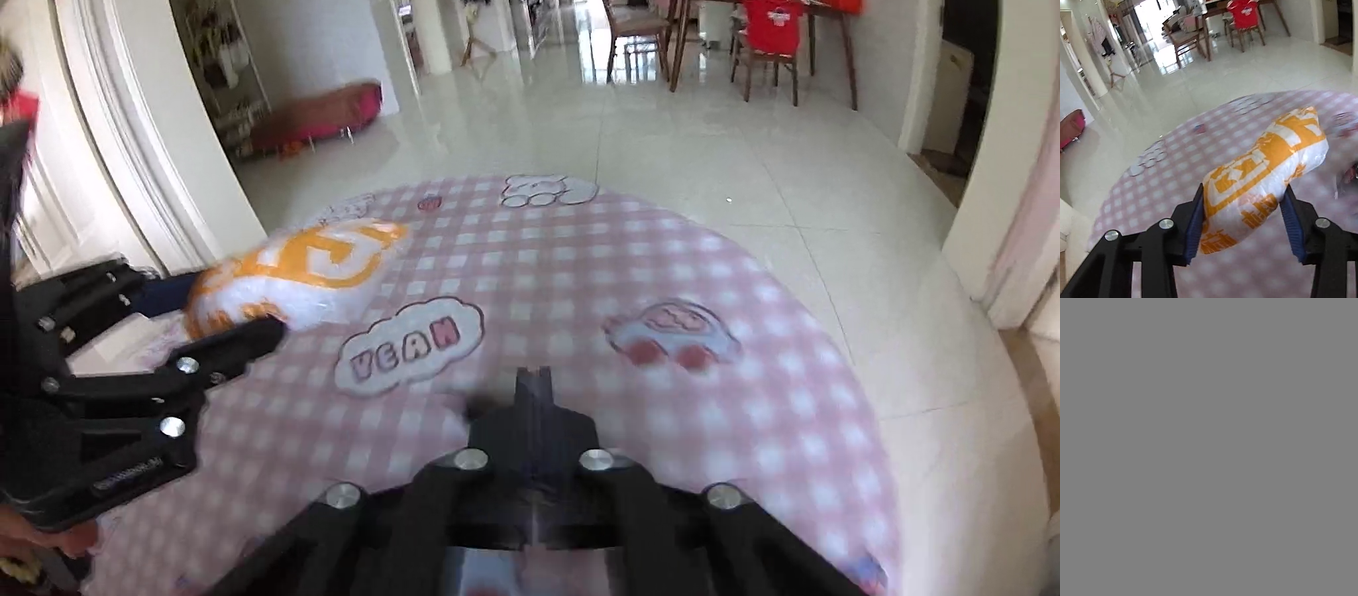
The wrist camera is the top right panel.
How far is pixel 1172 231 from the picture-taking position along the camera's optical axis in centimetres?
7.6

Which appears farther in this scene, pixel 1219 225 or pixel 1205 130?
pixel 1205 130

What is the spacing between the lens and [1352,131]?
0.20 metres

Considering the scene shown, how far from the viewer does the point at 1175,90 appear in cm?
216.4

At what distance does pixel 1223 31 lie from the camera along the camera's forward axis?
3.41 meters

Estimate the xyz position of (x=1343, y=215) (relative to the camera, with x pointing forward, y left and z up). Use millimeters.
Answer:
(146, -130, -70)

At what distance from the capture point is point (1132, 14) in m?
3.81

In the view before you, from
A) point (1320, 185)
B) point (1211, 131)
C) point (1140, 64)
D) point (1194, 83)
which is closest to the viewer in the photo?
point (1320, 185)

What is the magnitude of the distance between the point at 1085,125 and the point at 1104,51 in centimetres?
167.2

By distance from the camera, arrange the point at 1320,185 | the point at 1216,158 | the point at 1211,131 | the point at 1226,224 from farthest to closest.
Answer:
1. the point at 1211,131
2. the point at 1216,158
3. the point at 1320,185
4. the point at 1226,224

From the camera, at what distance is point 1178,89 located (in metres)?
2.13

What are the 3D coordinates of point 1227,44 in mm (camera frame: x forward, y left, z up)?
(2898, -262, 1776)

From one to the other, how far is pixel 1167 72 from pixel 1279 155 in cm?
299.9

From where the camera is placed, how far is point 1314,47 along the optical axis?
1961mm

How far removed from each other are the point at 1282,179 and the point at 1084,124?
3068 mm

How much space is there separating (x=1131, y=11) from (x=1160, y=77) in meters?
3.03

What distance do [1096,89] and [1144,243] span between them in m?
4.11

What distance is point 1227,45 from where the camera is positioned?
2881mm

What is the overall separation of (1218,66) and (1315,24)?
4.833 feet

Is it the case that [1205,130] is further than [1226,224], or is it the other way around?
[1205,130]

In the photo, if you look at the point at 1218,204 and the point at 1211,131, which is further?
the point at 1211,131

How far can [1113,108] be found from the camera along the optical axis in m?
2.56

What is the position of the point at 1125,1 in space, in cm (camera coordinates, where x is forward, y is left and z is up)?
(354.5, 246.3, 375.2)
